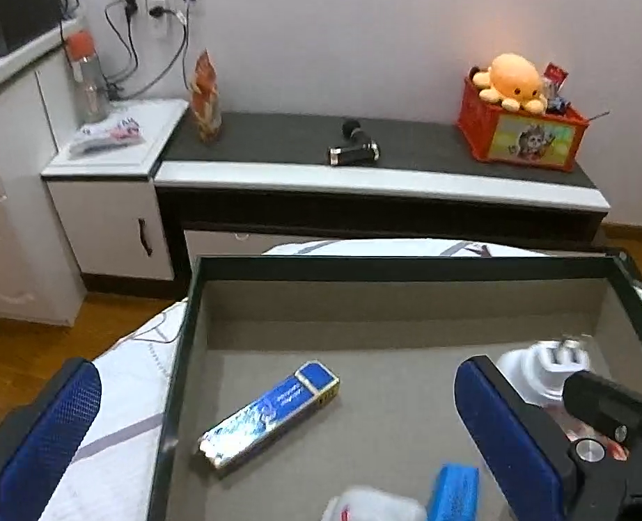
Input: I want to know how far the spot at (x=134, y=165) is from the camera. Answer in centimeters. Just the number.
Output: 89.8
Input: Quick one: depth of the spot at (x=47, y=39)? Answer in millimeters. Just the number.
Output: 800
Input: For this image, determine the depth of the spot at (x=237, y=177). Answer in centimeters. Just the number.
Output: 93.0
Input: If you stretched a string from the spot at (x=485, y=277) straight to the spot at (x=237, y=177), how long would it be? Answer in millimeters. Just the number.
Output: 761
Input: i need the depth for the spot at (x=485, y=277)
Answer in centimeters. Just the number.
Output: 25.3
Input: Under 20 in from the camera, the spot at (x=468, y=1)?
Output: no
